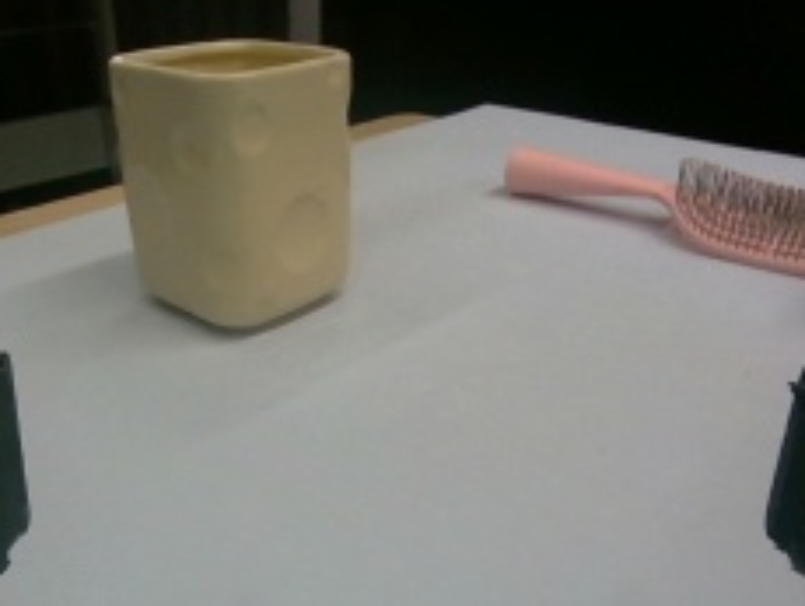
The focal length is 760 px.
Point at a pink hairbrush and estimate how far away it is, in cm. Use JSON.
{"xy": [771, 215], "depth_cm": 42.1}
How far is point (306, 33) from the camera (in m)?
2.555
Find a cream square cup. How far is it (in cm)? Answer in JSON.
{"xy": [232, 183], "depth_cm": 29.6}
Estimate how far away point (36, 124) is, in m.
1.716
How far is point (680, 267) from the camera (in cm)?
40.1
